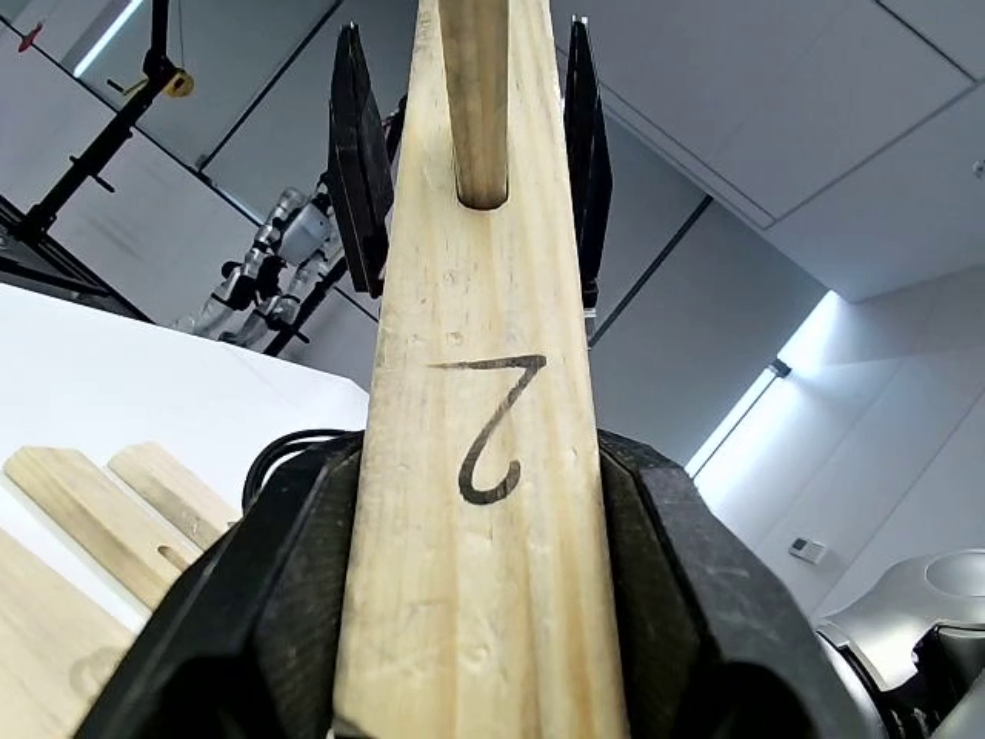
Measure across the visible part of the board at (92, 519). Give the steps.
Physical size ≈ 4.1 cm
Edge pixels: (75, 539), (120, 488)
Size in pixels = √((120 − 75)² + (539 − 488)²) = 68 px
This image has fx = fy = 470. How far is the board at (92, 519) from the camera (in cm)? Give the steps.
Distance from the camera = focal length × physical size ÷ size in pixels = 470 × 4.1 ÷ 68 = 28.3 cm
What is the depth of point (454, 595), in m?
0.068
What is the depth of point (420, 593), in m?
0.068
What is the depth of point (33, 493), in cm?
27.1
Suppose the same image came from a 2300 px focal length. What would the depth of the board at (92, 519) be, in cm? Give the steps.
Distance from the camera = focal length × physical size ÷ size in pixels = 2300 × 4.1 ÷ 68 = 138.7 cm
